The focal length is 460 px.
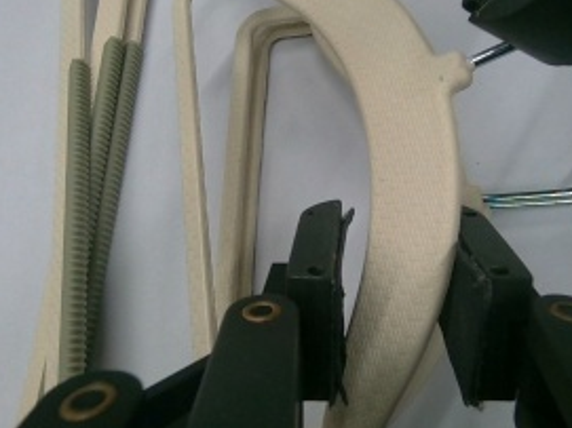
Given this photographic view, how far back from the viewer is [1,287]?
166 millimetres

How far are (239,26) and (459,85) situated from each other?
113mm

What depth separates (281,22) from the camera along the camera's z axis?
6.44 inches

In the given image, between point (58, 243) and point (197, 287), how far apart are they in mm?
62

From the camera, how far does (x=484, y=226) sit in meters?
0.081

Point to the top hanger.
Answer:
(410,140)

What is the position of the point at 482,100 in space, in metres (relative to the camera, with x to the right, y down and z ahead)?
(0.062, -0.036, 0.139)

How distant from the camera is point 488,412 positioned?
111 mm

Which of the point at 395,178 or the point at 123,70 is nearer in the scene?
the point at 395,178

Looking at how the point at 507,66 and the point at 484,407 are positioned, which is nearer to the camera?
the point at 484,407

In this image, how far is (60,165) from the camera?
0.578ft

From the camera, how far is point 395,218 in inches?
3.35

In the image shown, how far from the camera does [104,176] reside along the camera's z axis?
0.166 m

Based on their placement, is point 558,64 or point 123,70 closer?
point 558,64

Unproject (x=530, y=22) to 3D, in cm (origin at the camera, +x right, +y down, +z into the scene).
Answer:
(3.9, -3.1, 6.9)

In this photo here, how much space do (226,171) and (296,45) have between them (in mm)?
54

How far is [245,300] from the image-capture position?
7.1cm

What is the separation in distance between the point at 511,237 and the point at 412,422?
5.7 cm
